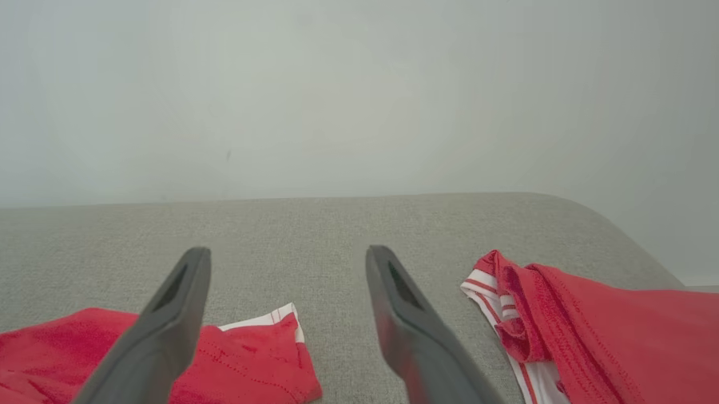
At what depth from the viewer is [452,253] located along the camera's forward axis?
0.362 m

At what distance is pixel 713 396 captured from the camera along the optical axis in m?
0.210

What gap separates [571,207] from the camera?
1.595 ft

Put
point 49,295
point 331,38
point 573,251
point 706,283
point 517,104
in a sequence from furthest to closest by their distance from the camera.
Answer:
point 706,283 → point 517,104 → point 331,38 → point 573,251 → point 49,295

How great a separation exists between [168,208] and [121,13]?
26.7 cm

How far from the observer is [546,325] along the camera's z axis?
0.827 ft

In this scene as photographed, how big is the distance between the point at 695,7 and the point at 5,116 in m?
0.935

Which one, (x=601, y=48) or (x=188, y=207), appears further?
(x=601, y=48)

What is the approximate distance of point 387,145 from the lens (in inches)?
22.96

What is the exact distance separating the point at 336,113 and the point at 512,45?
0.779 feet

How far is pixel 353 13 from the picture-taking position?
496mm

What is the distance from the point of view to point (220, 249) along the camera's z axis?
1.139 feet

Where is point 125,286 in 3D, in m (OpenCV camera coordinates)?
(-0.190, 0.069, 0.292)

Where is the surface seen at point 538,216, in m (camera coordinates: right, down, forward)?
(0.186, 0.016, 0.443)

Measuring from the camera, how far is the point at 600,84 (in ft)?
1.857

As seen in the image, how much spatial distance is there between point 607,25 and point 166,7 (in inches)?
21.67

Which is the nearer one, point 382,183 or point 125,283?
point 125,283

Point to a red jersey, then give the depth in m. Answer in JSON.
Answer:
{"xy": [629, 377], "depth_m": 0.213}
